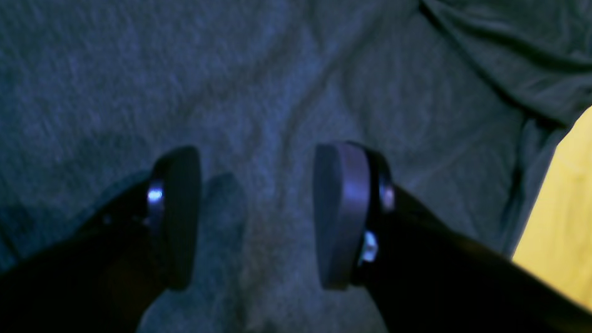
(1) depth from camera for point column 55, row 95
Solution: 0.131 meters
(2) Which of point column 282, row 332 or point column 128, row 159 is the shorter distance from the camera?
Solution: point column 128, row 159
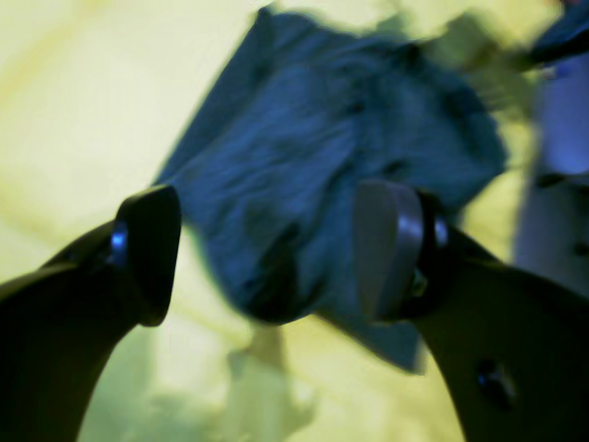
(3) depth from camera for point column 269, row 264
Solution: 0.192 meters
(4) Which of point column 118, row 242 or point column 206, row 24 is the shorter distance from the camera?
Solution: point column 118, row 242
